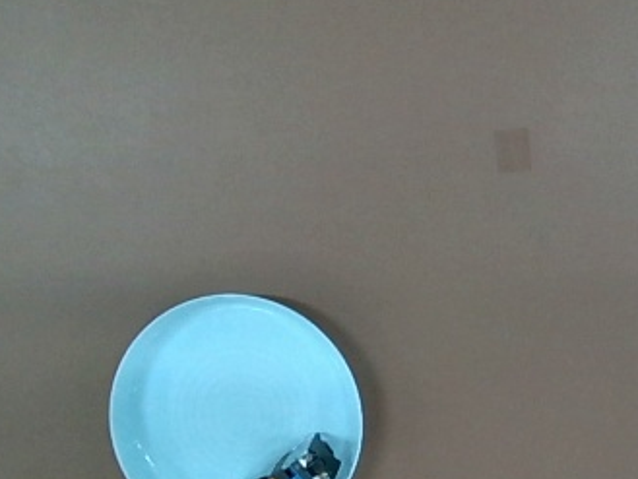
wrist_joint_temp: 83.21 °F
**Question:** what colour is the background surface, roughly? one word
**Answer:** Brown

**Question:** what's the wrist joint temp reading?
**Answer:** 83.21 °F

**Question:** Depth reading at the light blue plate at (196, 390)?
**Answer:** 571mm

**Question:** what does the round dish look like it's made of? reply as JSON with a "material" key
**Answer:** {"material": "glazed ceramic"}

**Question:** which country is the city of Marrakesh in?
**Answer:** Morocco

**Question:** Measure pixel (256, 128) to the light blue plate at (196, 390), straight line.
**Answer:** 196mm

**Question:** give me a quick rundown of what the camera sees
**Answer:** A pale blue round plate sits toward the lower left on a plain brownish surface, cut off by the bottom of the frame. A small dark, shiny object shows at the plate's lower right edge, and there's a faint reddish-brown rectangular patch on the surface at the upper right. The rest of the view is empty.

